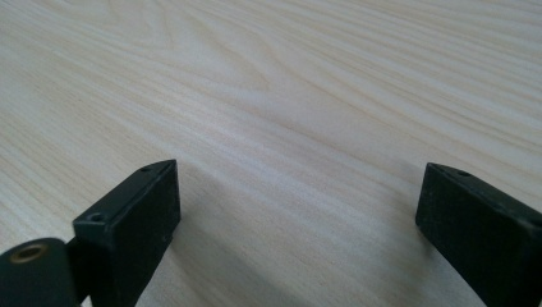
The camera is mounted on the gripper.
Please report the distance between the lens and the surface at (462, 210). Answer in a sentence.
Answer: The distance between the lens and the surface at (462, 210) is 2.7 inches.
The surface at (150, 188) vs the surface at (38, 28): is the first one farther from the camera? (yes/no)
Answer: no
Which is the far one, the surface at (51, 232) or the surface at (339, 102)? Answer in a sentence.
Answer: Between the surface at (51, 232) and the surface at (339, 102), the one lying at greater depth is the surface at (339, 102).
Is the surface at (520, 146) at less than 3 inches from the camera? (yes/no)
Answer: no
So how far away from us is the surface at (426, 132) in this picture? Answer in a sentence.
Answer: The distance between the lens and the surface at (426, 132) is 4.7 inches.
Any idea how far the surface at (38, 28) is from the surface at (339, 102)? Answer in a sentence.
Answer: A straight line from the surface at (38, 28) to the surface at (339, 102) would be 6.4 inches long.
